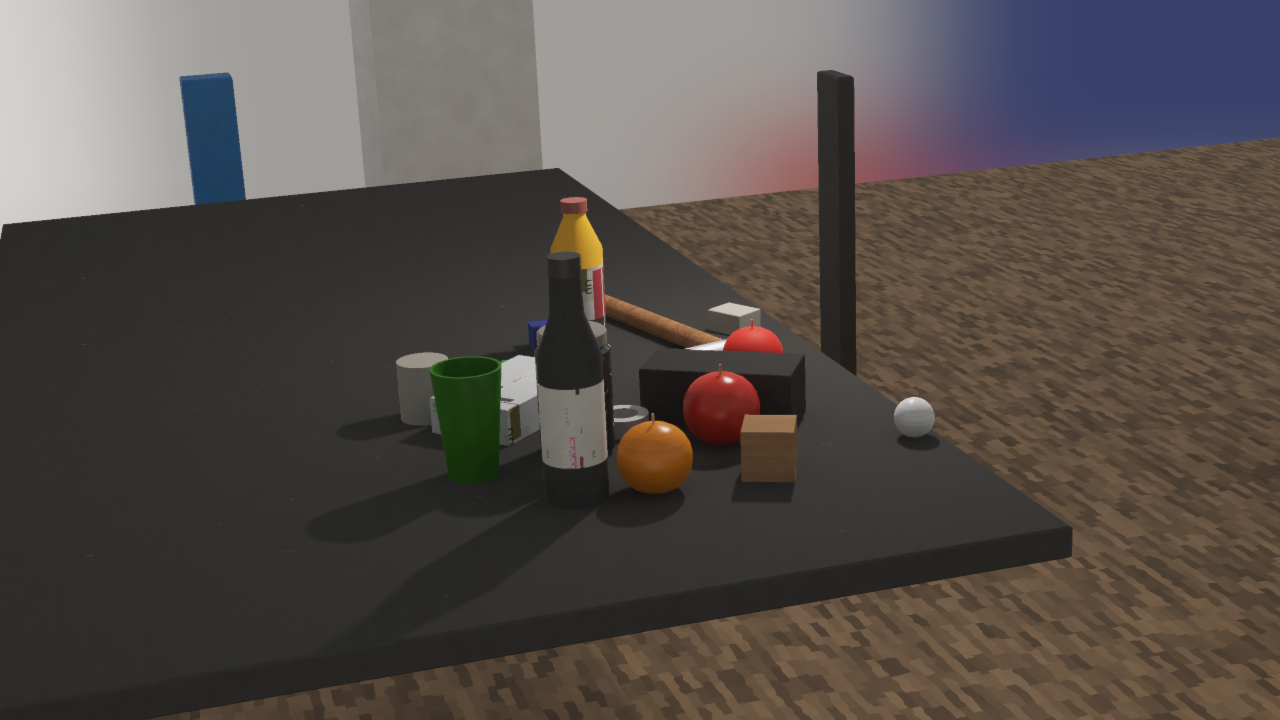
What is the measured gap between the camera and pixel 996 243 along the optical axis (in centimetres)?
584.7

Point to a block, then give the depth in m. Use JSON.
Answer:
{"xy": [732, 318], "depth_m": 2.125}

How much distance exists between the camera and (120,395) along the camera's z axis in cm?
201.5

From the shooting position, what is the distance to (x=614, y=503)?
164.0cm

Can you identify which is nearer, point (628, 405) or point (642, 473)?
point (642, 473)

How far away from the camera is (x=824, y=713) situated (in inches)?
114.70

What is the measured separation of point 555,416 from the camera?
1606 millimetres

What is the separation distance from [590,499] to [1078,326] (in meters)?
3.524

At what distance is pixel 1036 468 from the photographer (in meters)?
3.913

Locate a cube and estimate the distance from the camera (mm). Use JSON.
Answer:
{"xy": [769, 448], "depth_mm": 1663}

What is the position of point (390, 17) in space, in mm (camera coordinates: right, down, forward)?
(-648, -889, 4641)

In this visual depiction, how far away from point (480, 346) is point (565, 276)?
0.574 metres

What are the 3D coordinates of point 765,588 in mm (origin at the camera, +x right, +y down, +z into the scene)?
(103, 188, 1471)

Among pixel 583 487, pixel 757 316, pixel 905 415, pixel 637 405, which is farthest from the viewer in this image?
pixel 757 316

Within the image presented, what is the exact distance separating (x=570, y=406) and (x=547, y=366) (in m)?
0.041

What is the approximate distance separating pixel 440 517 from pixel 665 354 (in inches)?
13.99

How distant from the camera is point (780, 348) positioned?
1.938m

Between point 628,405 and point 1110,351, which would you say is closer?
point 628,405

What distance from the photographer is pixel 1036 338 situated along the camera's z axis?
4828mm
